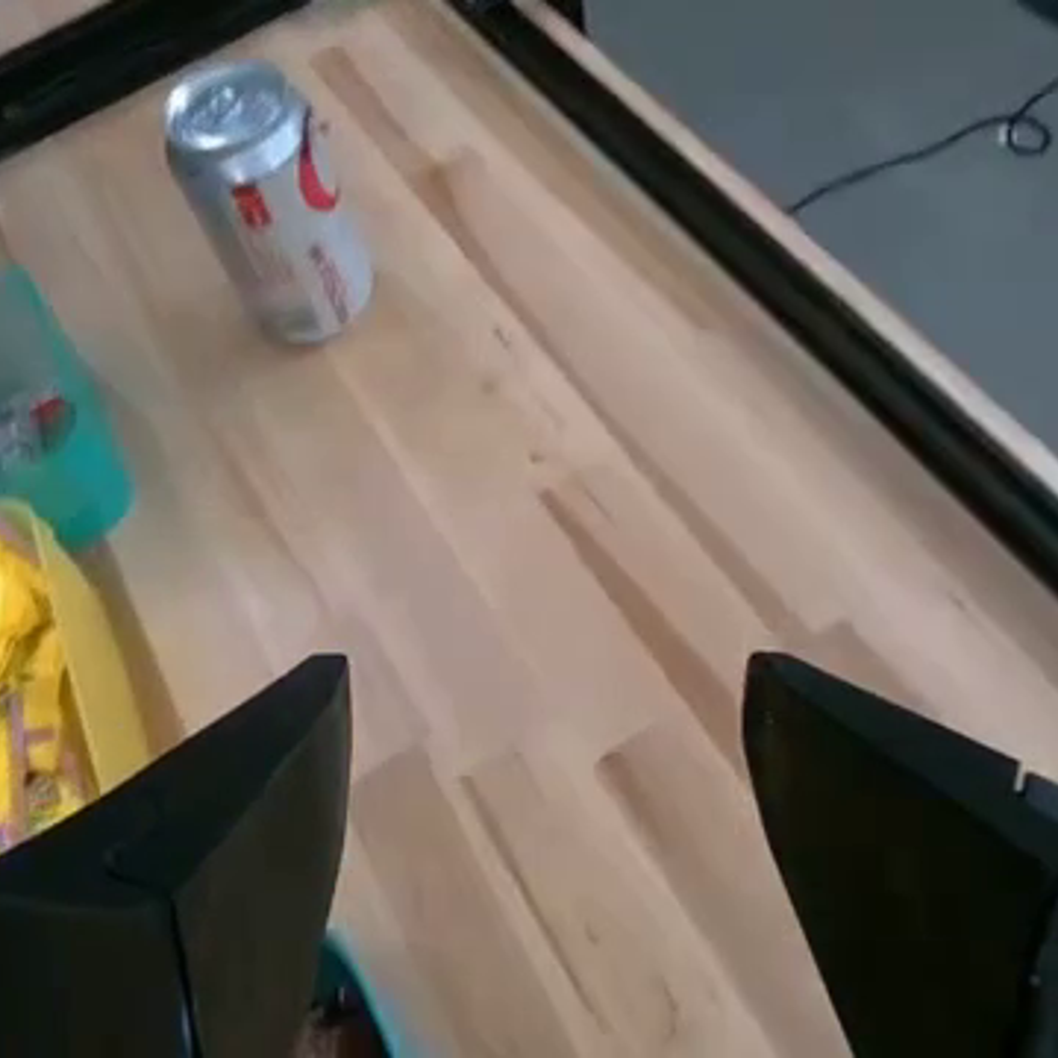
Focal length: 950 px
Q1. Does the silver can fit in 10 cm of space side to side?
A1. yes

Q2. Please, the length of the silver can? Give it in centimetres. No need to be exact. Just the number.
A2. 13

